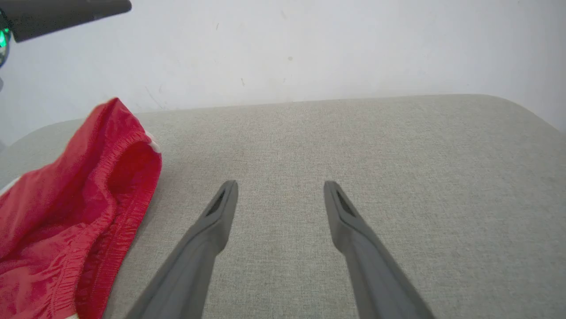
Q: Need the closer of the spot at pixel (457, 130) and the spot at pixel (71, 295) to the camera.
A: Going with the spot at pixel (71, 295).
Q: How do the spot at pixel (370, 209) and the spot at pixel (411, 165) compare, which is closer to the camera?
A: The spot at pixel (370, 209) is closest.
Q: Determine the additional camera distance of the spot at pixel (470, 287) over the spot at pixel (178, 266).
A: Just about 10.1 centimetres.
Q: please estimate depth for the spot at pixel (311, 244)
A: Roughly 20.0 centimetres from the viewpoint.
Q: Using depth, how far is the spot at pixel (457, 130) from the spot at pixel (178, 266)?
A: Around 38.7 centimetres.
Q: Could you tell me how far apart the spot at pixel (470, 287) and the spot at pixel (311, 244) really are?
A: 12.9 centimetres or so.
